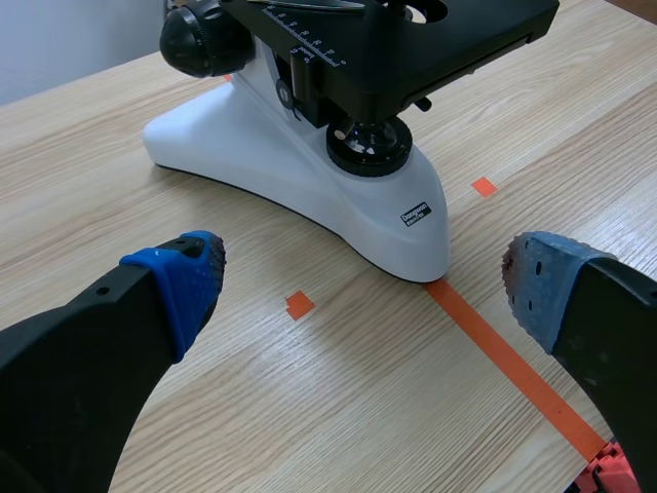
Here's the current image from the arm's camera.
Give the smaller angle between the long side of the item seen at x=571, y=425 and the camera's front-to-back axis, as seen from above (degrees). about 39°
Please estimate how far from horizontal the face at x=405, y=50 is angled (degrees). about 4°
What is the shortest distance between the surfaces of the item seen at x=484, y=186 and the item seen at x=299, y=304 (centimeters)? about 19.7 centimetres
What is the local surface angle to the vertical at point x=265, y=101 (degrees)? about 4°
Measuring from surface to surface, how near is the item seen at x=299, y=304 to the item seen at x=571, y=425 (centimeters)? about 9.3 centimetres
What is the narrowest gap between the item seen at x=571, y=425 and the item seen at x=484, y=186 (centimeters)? about 10.8 centimetres
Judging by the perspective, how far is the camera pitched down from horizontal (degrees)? about 57°
